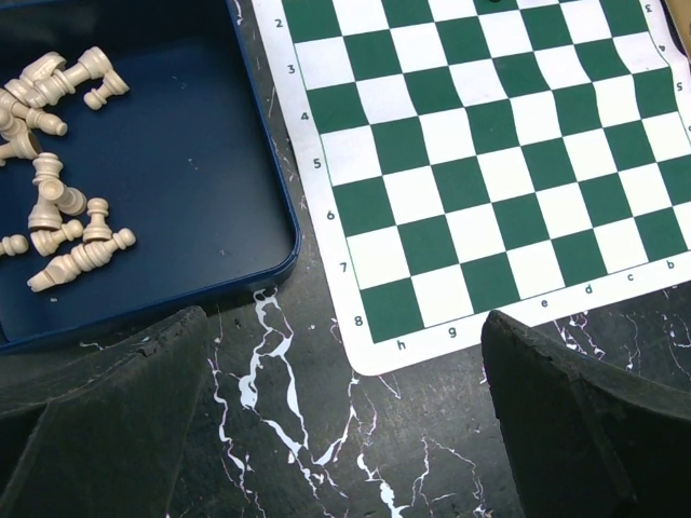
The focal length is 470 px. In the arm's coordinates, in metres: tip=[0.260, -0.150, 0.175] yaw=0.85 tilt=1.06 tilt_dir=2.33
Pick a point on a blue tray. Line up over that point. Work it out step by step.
Blue tray: pixel (166, 153)
Spot straight below the gripper: (306, 334)
Gap right in the image ≈ -0.095 m
Gap up in the image ≈ 0.117 m
Image right, in the arm's axes = (cos(yaw), sin(yaw)) = (cos(0.85), sin(0.85)) = (0.660, 0.751)
Image up, in the arm's axes = (-sin(yaw), cos(yaw)) = (-0.751, 0.660)
Move = gap right × image right + gap up × image up = -0.095 × (0.660, 0.751) + 0.117 × (-0.751, 0.660) = (-0.151, 0.006) m
Target = tip + move = (0.260, -0.150) + (-0.151, 0.006) = (0.109, -0.144) m
Length of the move = √((-0.151)² + 0.006²) = 0.151 m
Already lined up (within 0.02 m)? 0.151 ≥ 0.02, so no
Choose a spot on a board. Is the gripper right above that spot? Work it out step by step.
Board: pixel (516, 186)
Spot straight below the gripper: (306, 334)
Gap right in the image ≈ 0.152 m
Gap up in the image ≈ 0.108 m
Image right, in the arm's axes = (cos(yaw), sin(yaw)) = (cos(0.85), sin(0.85)) = (0.660, 0.751)
Image up, in the arm's axes = (-sin(yaw), cos(yaw)) = (-0.751, 0.660)
Move = gap right × image right + gap up × image up = 0.152 × (0.660, 0.751) + 0.108 × (-0.751, 0.660) = (0.019, 0.185) m
Target = tip + move = (0.260, -0.150) + (0.019, 0.185) = (0.279, 0.035) m
Length of the move = √(0.019² + 0.185²) = 0.186 m
Lined up (within 0.02 m)? 0.186 ≥ 0.02, so no
